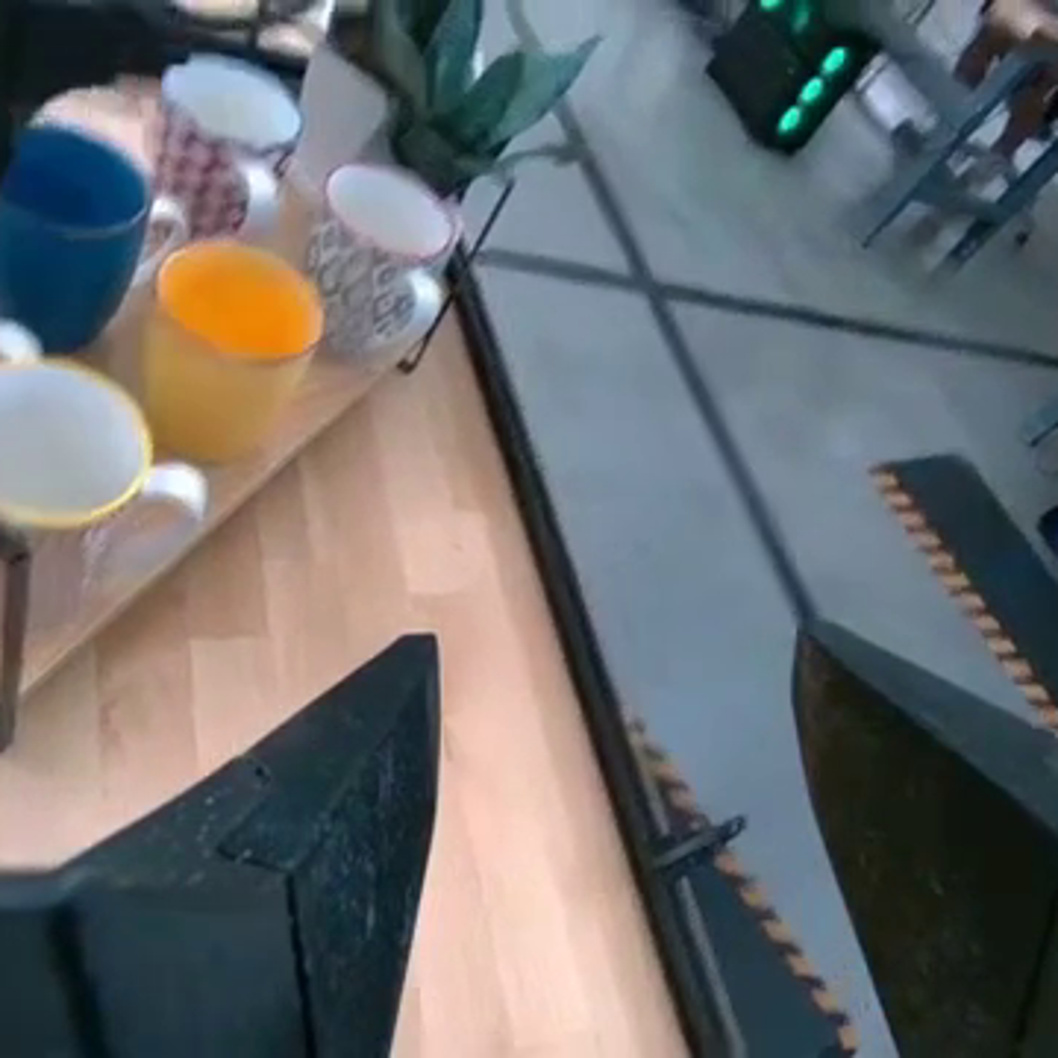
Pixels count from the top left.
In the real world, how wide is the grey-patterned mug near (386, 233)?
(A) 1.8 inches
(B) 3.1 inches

(B) 3.1 inches

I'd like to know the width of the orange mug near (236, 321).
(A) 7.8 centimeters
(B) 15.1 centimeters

(A) 7.8 centimeters

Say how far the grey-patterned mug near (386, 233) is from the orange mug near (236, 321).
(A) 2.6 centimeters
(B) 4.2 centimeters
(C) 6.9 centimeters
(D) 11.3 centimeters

(D) 11.3 centimeters

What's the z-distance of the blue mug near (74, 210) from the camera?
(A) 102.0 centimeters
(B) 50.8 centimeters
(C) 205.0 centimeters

(B) 50.8 centimeters

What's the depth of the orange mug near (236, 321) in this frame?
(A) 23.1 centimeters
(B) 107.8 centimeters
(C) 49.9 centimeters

(C) 49.9 centimeters

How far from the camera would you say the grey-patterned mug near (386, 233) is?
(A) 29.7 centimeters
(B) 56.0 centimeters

(B) 56.0 centimeters

